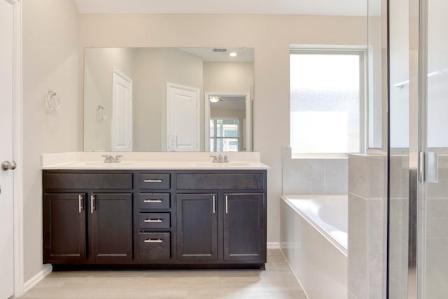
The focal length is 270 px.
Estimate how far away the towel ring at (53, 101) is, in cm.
234.8
